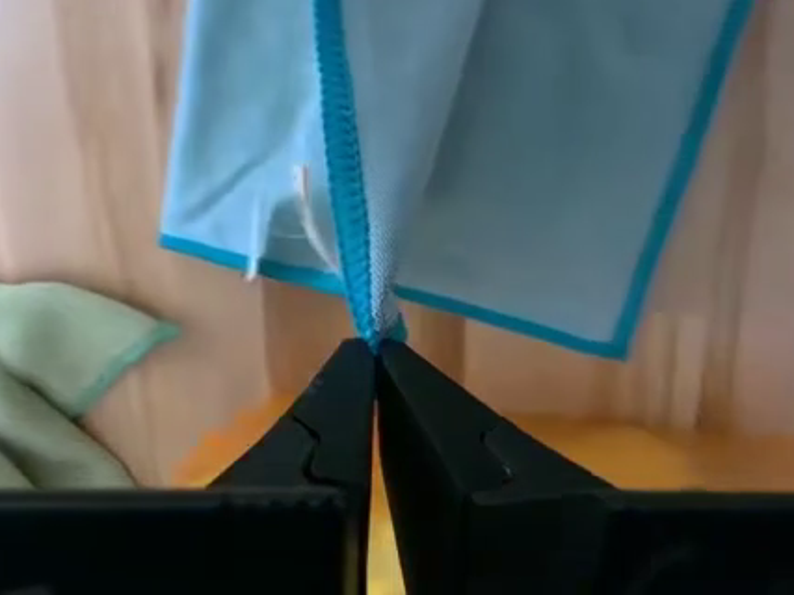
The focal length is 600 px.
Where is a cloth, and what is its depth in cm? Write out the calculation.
Position in the image: (536, 185)
Edges: (177, 112), (702, 141)
Size in pixels = √((702 − 177)² + (141 − 112)²) = 526 px
Real size ≈ 19.7 cm
Distance from the camera = focal length × real size / size in pixels = 600 × 19.7 / 526 = 22.5 cm
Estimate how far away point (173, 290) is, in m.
0.278
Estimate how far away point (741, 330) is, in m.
0.217
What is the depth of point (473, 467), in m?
0.063
